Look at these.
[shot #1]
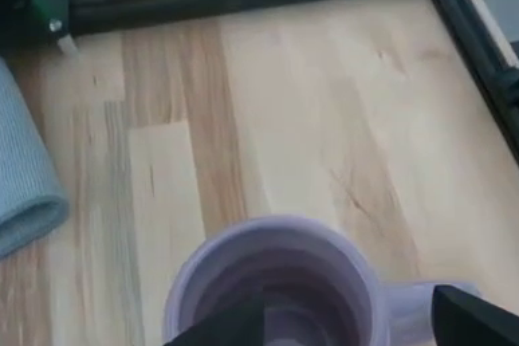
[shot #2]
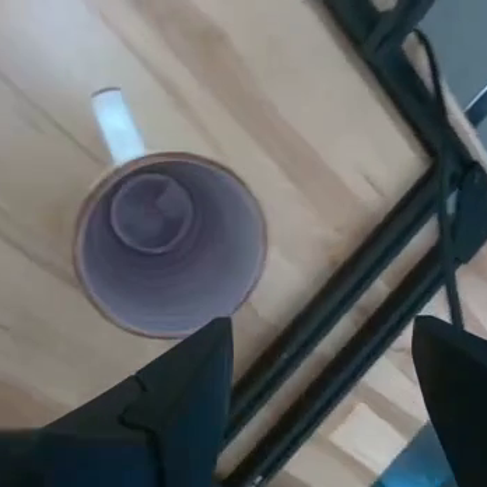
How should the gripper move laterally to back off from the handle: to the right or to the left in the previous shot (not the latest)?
left
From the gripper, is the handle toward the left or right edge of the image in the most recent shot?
left
